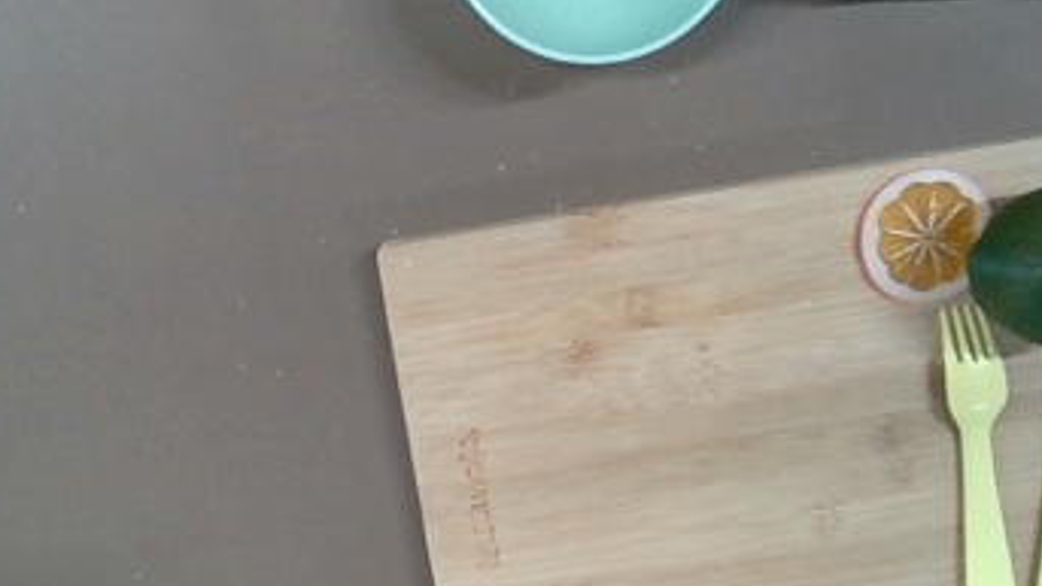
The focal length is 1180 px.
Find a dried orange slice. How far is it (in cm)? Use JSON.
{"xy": [922, 235], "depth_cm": 49.5}
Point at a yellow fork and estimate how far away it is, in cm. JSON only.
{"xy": [976, 478], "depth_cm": 51.6}
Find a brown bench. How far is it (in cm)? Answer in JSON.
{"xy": [37, 326], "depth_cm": 53.4}
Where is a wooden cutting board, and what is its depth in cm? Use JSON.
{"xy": [703, 444], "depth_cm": 52.0}
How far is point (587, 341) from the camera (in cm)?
51.3
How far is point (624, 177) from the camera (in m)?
0.514
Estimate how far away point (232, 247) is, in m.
0.524
